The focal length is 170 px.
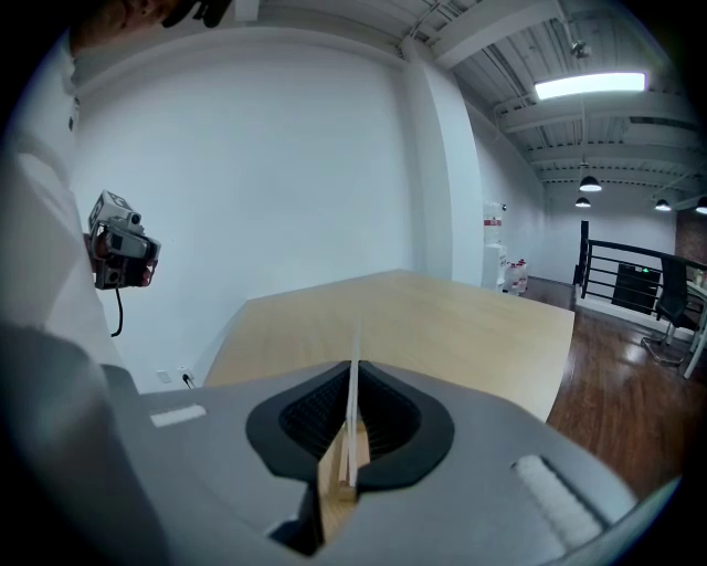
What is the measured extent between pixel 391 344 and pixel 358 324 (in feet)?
0.44

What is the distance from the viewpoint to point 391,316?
505mm

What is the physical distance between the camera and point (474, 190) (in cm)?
110.5

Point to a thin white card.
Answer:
(354, 377)

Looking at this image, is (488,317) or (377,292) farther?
(377,292)

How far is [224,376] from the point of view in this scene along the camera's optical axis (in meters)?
0.28

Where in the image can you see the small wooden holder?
(334, 488)

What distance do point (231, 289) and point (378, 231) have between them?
948 millimetres

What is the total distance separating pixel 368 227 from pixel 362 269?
0.28 metres

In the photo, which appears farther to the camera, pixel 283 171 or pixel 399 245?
pixel 399 245

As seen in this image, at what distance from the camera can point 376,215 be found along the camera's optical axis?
1.05 metres

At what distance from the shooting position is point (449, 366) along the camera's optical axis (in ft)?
0.90

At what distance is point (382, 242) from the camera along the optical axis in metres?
1.11

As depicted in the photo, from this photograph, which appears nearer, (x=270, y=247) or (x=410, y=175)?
(x=270, y=247)

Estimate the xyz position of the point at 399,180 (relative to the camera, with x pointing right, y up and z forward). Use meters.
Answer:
(0.317, 0.720, 1.075)

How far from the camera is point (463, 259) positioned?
115.4cm

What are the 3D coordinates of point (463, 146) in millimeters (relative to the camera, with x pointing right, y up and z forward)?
(869, 1081, 983)

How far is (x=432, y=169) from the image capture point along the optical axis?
1.04 m

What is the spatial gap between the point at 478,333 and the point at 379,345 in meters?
0.25
